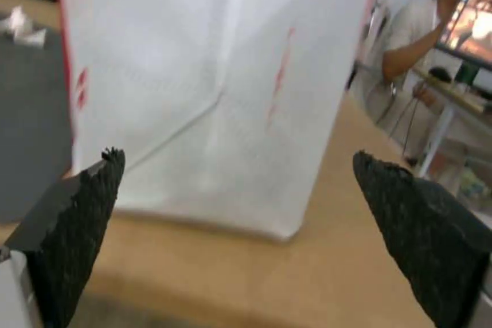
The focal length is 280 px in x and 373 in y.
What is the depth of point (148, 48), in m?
0.198
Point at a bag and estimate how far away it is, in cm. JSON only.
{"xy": [210, 60], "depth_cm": 19.9}
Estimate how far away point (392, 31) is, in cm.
169.4
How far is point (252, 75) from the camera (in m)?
0.202
